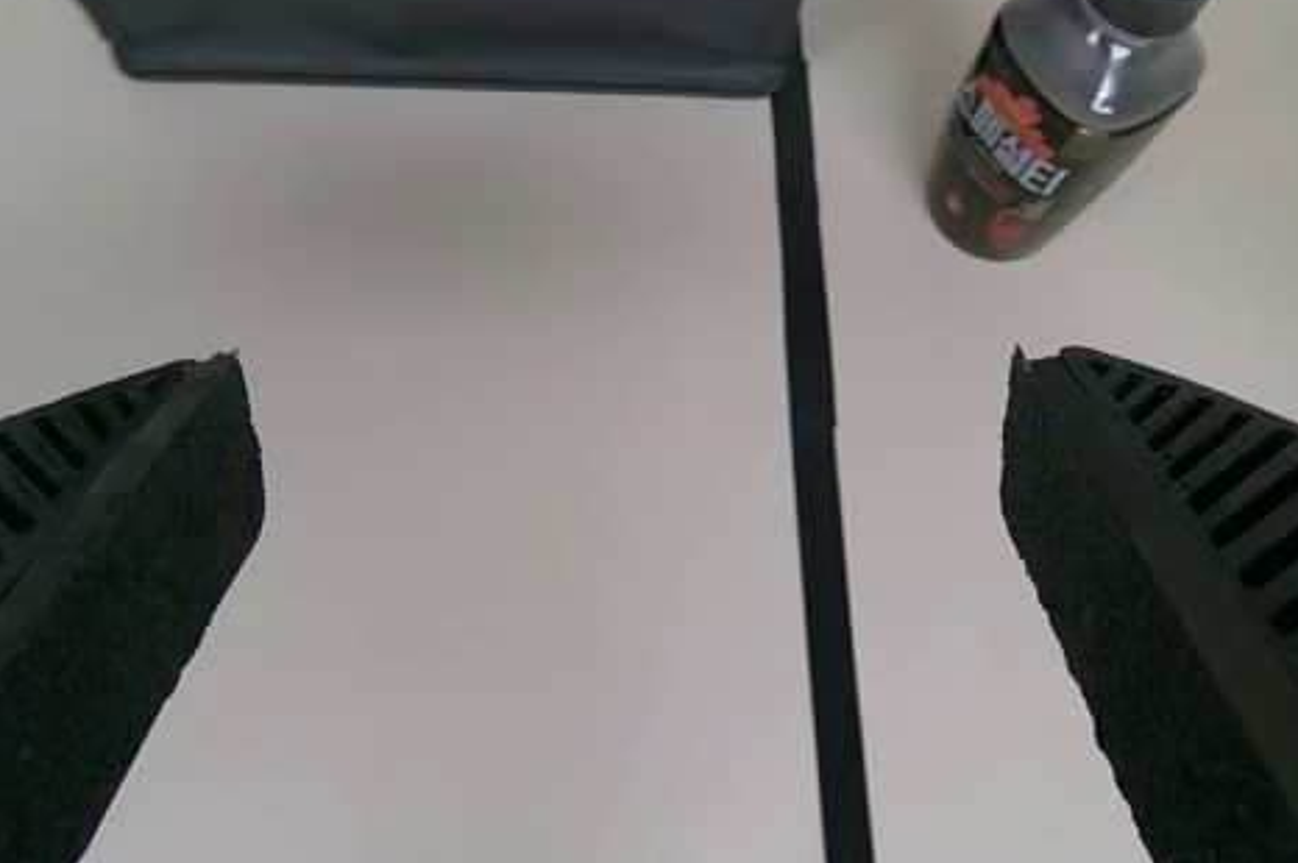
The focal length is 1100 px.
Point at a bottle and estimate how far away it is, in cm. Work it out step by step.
Position in the image: (1087, 62)
Edges: (1004, 11), (1141, 148)
Apparent size = √((1141 - 1004)² + (148 - 11)²) = 194 px
Real size ≈ 6.9 cm
Depth = focal length × real size / apparent size = 1100 × 6.9 / 194 = 39.1 cm
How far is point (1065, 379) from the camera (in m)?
0.107
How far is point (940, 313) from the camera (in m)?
0.469
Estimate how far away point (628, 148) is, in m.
0.487
